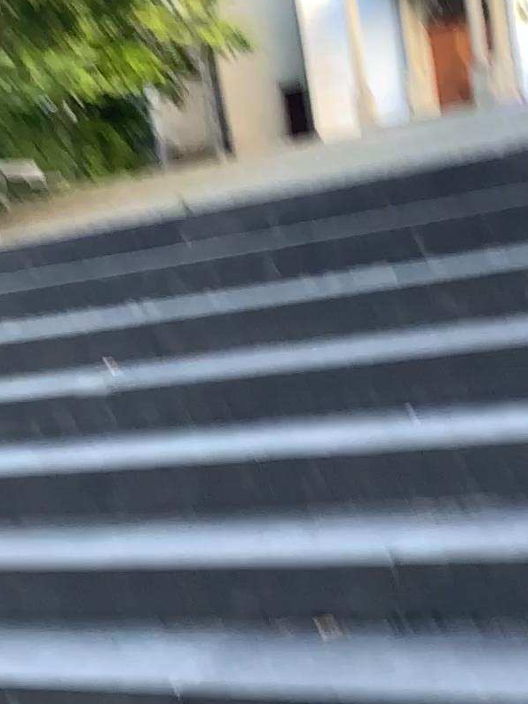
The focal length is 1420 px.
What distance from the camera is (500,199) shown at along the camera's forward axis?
4297 millimetres

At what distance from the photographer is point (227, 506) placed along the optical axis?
341 cm

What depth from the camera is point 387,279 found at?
4.12 meters

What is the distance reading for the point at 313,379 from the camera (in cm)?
378

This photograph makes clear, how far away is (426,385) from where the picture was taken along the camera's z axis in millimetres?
3479

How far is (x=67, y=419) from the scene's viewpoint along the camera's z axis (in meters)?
4.25

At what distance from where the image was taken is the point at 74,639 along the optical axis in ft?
10.5

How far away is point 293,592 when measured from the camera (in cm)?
297

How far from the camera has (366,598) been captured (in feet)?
9.28
